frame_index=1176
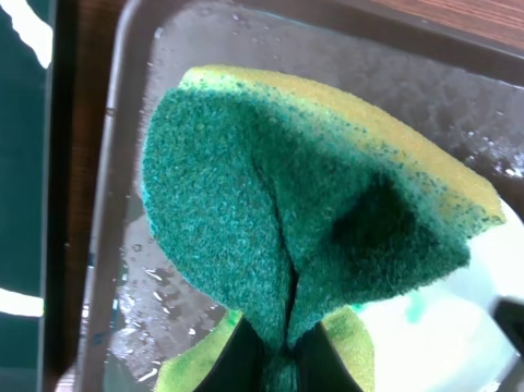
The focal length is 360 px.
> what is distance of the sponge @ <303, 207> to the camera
roughly 7.6 cm
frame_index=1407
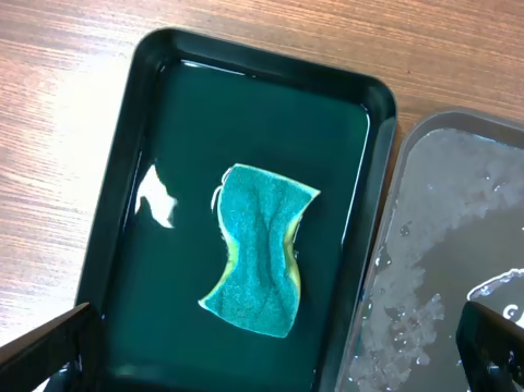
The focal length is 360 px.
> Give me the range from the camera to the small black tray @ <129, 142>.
roughly 26.9 cm
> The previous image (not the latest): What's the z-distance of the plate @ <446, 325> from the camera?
roughly 24.5 cm
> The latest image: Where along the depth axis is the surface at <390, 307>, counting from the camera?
roughly 28.0 cm
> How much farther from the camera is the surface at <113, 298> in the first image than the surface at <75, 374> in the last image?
13.0 cm
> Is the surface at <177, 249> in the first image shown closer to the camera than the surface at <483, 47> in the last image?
yep
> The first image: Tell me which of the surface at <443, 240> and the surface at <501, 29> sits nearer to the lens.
the surface at <443, 240>
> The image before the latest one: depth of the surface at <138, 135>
roughly 19.6 cm
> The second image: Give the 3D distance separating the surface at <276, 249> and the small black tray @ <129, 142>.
roughly 13.5 cm
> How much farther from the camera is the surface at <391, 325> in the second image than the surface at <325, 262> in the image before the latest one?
20.5 cm
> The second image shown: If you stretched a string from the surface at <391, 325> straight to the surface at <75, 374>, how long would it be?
roughly 25.2 cm
